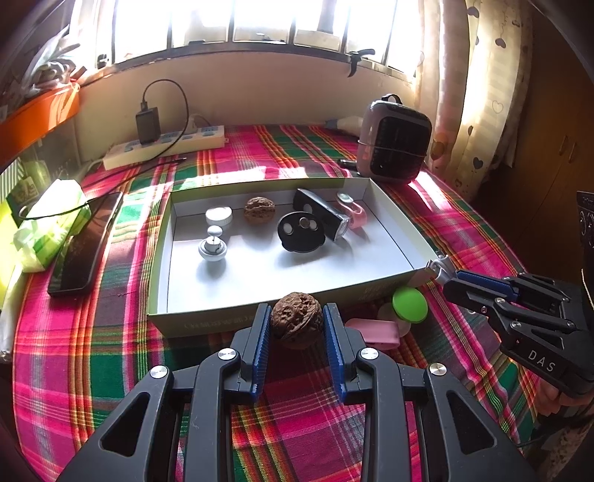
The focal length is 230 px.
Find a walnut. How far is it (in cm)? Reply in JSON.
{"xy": [297, 322], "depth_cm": 10.6}
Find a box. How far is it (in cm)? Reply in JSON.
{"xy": [195, 295], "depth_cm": 17.3}
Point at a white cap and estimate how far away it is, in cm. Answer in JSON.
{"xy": [217, 216], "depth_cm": 21.3}
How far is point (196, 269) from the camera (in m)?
0.190
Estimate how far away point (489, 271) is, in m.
0.240
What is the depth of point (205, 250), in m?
0.188
